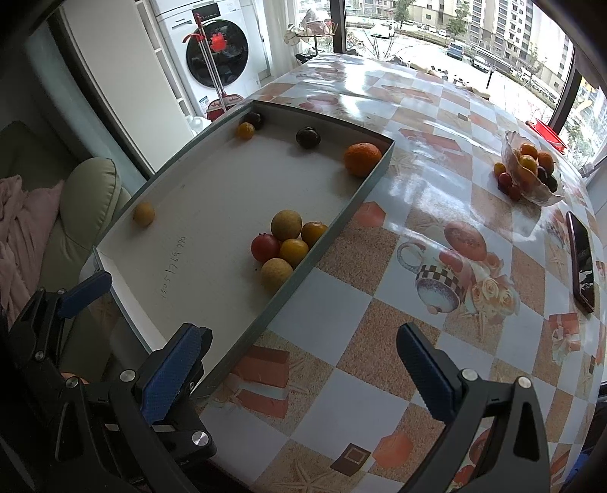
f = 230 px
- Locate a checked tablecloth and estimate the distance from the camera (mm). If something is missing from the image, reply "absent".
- (379, 310), 171 millimetres
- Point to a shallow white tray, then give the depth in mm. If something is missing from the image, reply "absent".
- (213, 190), 241 millimetres
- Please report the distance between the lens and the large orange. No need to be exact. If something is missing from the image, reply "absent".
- around 202 millimetres
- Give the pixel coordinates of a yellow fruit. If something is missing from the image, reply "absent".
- (144, 214)
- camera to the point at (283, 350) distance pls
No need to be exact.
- around 165 millimetres
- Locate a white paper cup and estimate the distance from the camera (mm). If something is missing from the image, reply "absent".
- absent
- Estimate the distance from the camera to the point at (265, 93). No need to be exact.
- around 351 millimetres
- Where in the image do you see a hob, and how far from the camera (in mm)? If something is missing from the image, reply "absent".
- absent
